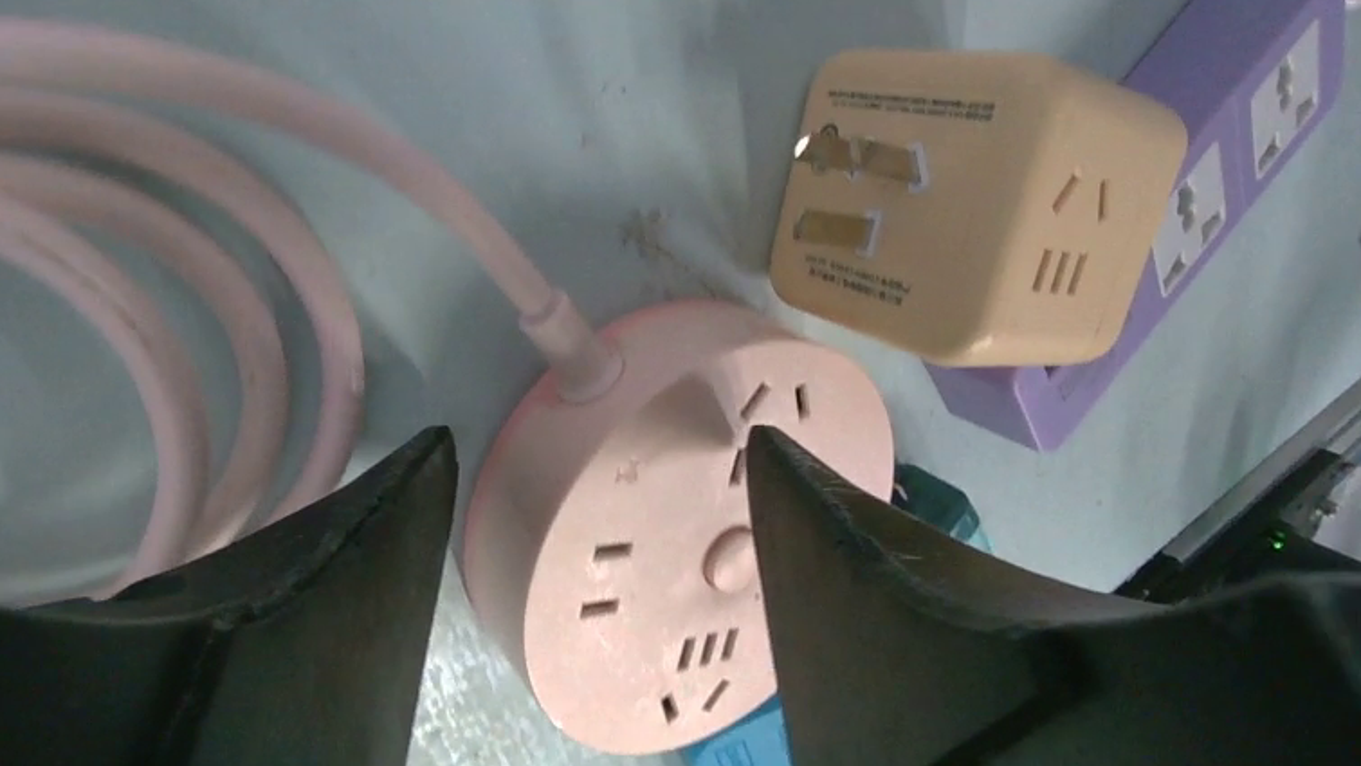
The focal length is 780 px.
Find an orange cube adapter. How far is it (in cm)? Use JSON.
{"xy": [977, 208], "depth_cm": 13.8}
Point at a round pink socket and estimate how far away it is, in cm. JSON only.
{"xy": [689, 532], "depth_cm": 15.6}
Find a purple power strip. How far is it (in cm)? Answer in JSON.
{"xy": [1239, 172], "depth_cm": 22.8}
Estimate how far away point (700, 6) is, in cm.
15.3
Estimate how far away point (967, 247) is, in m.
0.139
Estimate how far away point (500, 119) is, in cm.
13.9
